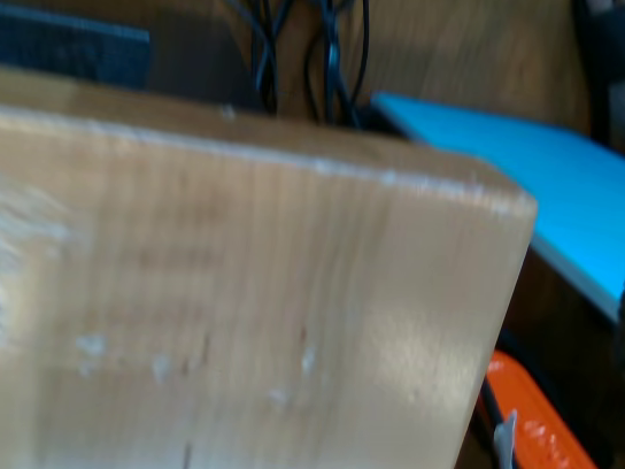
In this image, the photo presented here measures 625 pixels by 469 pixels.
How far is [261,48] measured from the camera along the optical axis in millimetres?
840

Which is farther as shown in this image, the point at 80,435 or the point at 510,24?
the point at 510,24

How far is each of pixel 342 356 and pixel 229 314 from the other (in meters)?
0.038

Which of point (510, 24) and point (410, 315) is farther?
point (510, 24)

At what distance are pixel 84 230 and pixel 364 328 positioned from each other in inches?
3.34

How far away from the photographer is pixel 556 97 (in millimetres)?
965

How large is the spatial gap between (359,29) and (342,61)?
0.044 metres

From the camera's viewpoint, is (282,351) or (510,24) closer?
(282,351)

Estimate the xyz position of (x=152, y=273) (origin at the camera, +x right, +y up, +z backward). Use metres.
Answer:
(-0.044, -0.010, -0.190)

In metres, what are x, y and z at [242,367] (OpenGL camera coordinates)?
(-0.020, -0.039, -0.207)

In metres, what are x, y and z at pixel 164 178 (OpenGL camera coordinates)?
(-0.038, 0.014, -0.181)

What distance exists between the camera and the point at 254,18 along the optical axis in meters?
0.824

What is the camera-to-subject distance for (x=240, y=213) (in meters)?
0.188

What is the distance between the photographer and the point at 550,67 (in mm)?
947

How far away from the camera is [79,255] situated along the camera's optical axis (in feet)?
0.607

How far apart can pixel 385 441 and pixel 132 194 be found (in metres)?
0.113

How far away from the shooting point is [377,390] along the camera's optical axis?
0.219m

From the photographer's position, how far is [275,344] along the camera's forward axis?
206 millimetres

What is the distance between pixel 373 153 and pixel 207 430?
0.097m

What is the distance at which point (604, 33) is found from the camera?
922mm

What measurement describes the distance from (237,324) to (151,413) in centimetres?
3.8
